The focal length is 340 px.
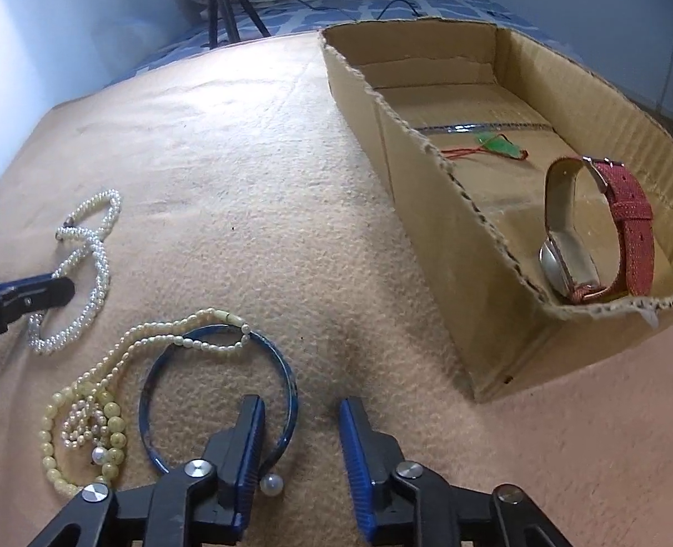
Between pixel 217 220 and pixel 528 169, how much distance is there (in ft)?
0.621

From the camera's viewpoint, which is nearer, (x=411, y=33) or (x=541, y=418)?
(x=541, y=418)

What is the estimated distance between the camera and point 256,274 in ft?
0.516

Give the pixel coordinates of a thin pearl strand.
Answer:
(161,340)

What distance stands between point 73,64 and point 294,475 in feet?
2.886

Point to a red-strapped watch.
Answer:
(594, 229)

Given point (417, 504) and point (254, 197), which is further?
point (254, 197)

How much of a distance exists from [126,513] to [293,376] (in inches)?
3.18

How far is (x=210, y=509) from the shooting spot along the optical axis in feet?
0.199

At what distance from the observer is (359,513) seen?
0.237ft

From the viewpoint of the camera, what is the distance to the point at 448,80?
0.255 meters

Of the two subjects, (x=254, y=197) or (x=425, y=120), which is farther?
(x=425, y=120)

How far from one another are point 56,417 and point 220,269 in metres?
0.120

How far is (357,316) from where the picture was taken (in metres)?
0.139

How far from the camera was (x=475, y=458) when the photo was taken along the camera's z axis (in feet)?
0.331

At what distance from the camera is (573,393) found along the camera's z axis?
10.9 centimetres

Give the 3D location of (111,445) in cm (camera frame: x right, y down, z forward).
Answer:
(-9.7, 7.3, 11.1)

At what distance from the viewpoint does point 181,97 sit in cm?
33.0

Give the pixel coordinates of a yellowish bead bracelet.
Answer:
[84, 440]

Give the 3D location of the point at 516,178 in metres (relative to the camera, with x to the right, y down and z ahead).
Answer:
(0.106, -0.058, 0.177)
